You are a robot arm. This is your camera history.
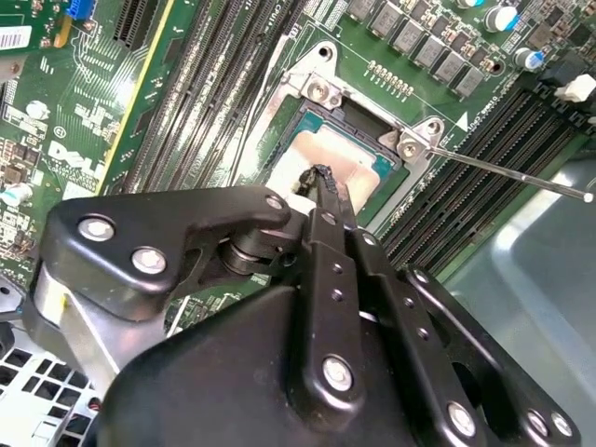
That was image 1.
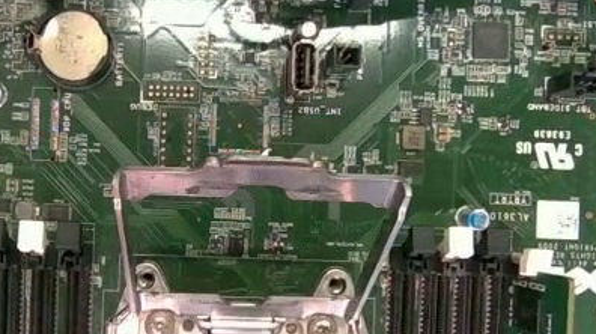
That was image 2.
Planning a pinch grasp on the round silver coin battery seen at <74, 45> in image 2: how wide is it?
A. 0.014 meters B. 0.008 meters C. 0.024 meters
C. 0.024 meters
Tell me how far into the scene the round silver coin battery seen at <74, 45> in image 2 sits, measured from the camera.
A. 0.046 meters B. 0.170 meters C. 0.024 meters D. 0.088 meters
B. 0.170 meters
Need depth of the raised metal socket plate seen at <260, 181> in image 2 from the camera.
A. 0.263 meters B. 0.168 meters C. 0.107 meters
B. 0.168 meters
